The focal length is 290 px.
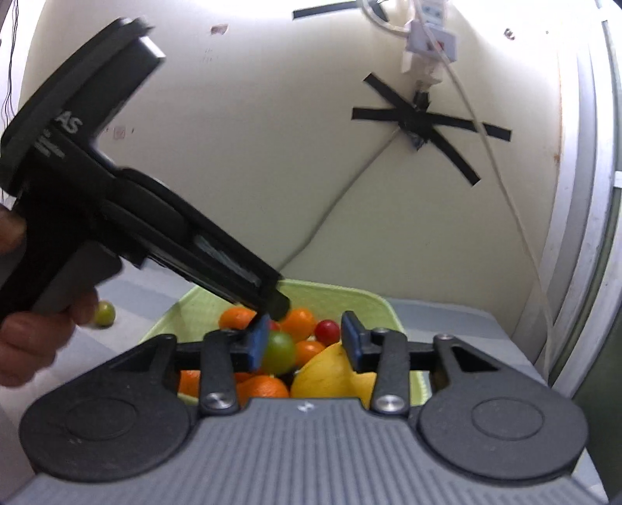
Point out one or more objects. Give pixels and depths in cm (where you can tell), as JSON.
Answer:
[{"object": "tray", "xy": [362, 301], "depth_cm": 27.6}, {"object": "loose green fruit", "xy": [104, 313], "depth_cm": 22.5}, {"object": "yellow lemon", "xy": [331, 375]}]

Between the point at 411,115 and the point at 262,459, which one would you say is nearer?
the point at 262,459

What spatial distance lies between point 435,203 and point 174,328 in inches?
13.99

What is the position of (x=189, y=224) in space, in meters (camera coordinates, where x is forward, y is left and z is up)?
(0.106, 0.045, 0.010)

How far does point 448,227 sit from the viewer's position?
1.244ft

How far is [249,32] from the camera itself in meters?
0.354

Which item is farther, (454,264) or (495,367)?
(454,264)

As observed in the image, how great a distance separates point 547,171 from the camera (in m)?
0.317

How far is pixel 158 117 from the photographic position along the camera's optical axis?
0.422 meters

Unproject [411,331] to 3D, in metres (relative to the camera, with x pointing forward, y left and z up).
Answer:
(0.316, -0.126, -0.095)

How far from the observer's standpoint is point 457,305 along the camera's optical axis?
392 mm

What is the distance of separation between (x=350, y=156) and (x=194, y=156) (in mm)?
246

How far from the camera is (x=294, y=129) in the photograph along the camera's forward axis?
1.269 feet

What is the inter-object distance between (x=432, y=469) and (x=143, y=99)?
23.15 inches

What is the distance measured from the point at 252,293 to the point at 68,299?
0.319ft

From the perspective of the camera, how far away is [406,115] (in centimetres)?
34.3

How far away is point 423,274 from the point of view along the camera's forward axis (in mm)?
405

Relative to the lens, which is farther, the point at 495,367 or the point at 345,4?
the point at 345,4
